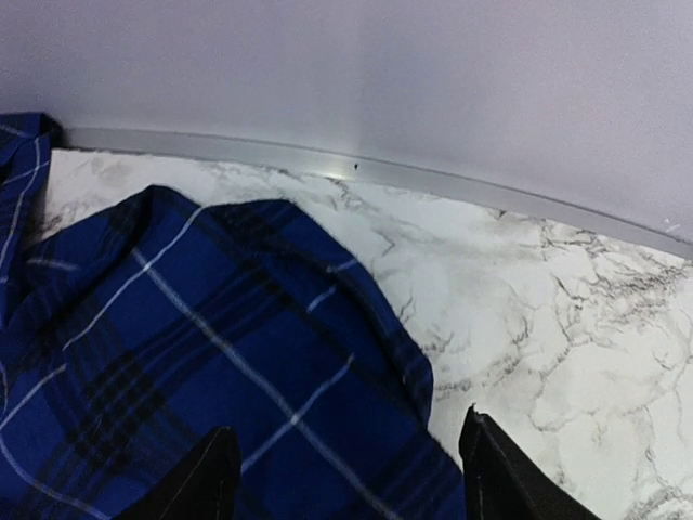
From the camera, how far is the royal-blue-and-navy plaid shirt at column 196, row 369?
15.2cm
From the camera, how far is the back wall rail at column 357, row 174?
24.2cm
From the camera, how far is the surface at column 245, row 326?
16.9cm
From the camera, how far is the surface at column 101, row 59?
18.6cm
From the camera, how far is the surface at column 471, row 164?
24.0cm
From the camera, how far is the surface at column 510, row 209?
24.0cm
